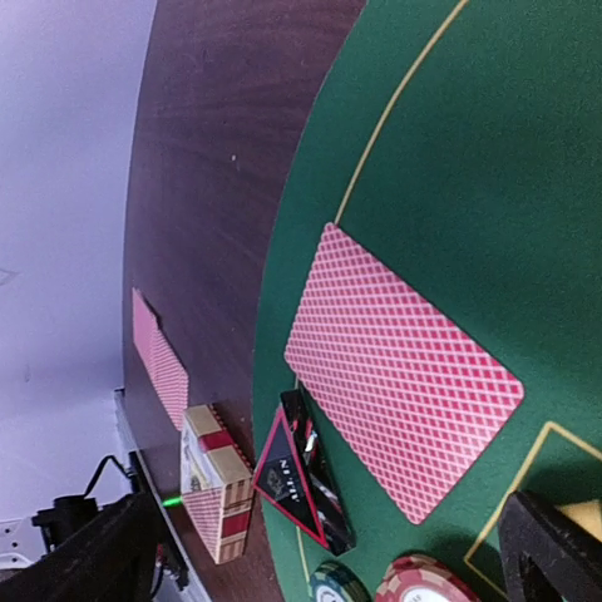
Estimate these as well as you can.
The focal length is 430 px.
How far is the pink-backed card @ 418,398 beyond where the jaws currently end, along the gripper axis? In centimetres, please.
3.6 cm
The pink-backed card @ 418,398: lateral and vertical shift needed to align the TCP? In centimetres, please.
right by 2.6 cm; up by 1.2 cm
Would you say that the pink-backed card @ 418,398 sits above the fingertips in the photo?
yes
